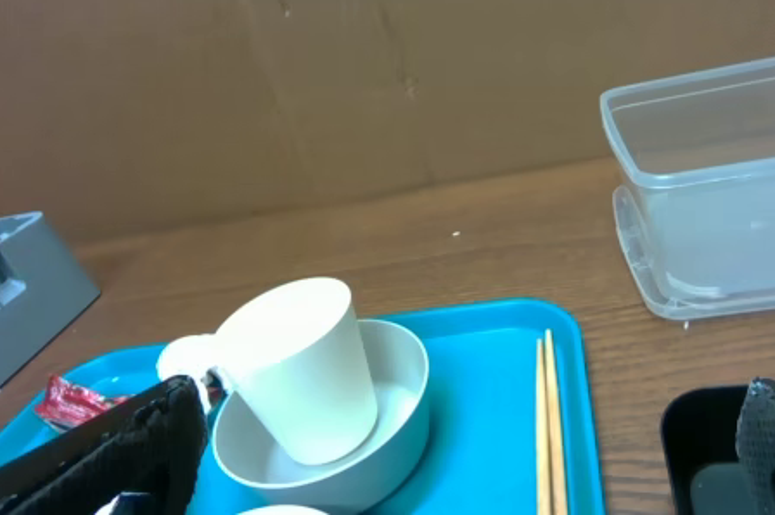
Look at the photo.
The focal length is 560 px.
Q: In the wrist cam, what up/down offset separates the end effector's pointing axis from the small white bowl at [345, 486] in cm? Say it as you would aloud.
A: sixteen centimetres down
Q: Looking at the image, how far left or right of the fingertips is the round white cup at [291, 356] in cm? Say it as you would aloud.
A: nine centimetres to the left
Q: Along the approach direction, how far must the gripper still advance to reach the small white bowl at [345, 486] in cm? Say it as you would aloud.
A: eleven centimetres
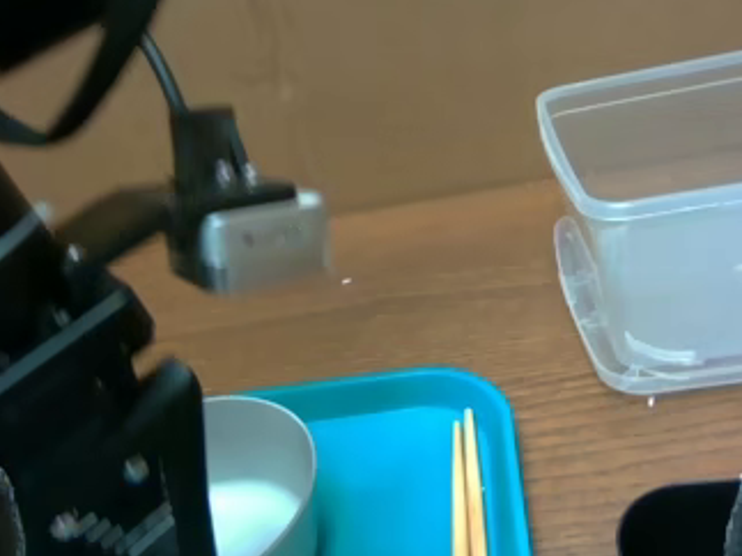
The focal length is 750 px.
Q: Looking at the image, how far left or right of the fingertips is the bowl at [256, 435] in cm? Say it as you would aloud.
A: five centimetres to the left
Q: Along the approach direction, how far must the gripper still advance to reach the bowl at [256, 435] in cm? Say it as you would aloud.
A: twenty-one centimetres
